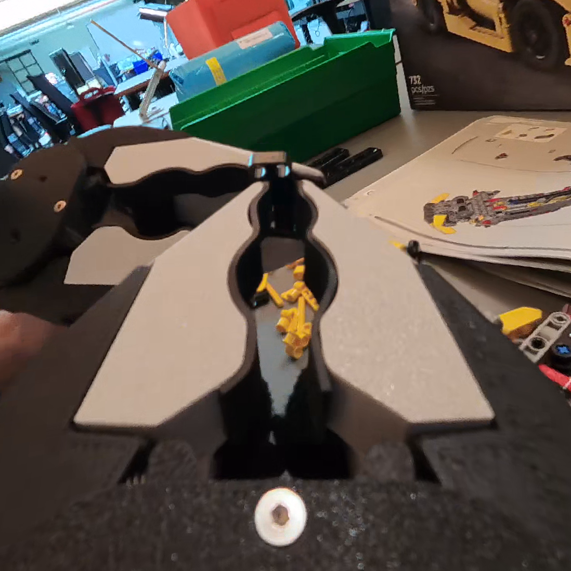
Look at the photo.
Q1. What's the range from the camera to pixel 515,284? In centimeters, please. Leave out the unit.
A1. 24.2

Q2. What's the range from the camera to pixel 90,188? In centimeters, please. Leave out the unit.
A2. 18.7

Q3. What's the range from the camera to pixel 390,338? In centimeters, please. Leave out the unit.
A3. 8.0

Q4. What's the range from the camera to pixel 164,91? In centimeters, please. Leave out the unit.
A4. 308.7

Q5. What's the range from the camera to pixel 348,388? In centimeters, please. Leave out the unit.
A5. 7.2

